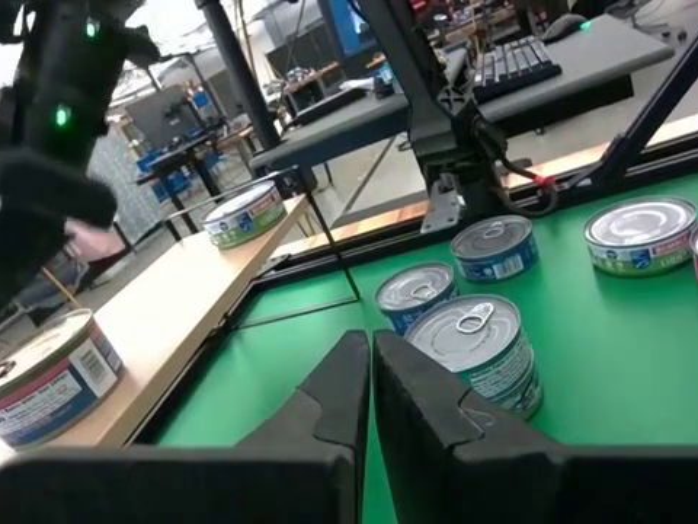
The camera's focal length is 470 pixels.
**Question:** What depth would a depth sensor at the camera report for the spot at pixel (527, 106)?
**Answer:** 0.816 m

**Question:** What depth would a depth sensor at the camera report for the spot at pixel (516, 89)?
**Answer:** 0.899 m

**Question:** What depth would a depth sensor at the camera report for the spot at pixel (636, 51)?
**Answer:** 0.802 m

**Question:** What depth would a depth sensor at the camera report for the spot at pixel (82, 182)?
**Answer:** 0.236 m

**Question:** What depth would a depth sensor at the camera report for the spot at pixel (83, 29)?
**Answer:** 0.281 m

**Question:** What depth would a depth sensor at the camera report for the spot at pixel (249, 265)?
**Answer:** 0.399 m

**Question:** Q: distance between the spot at pixel (516, 89) and the spot at pixel (636, 51)?
**Answer:** 0.191 m

